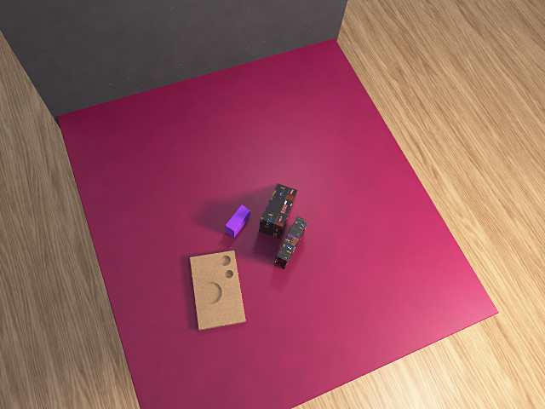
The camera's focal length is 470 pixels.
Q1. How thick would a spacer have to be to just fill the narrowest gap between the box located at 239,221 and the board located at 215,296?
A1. ~4 cm

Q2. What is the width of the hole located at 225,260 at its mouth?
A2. ~3 cm

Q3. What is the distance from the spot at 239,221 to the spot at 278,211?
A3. ~10 cm

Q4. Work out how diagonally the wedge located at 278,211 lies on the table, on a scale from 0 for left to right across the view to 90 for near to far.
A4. ~71°

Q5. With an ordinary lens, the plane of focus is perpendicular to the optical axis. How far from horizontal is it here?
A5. ~25°

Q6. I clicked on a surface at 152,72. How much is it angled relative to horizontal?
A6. ~90°

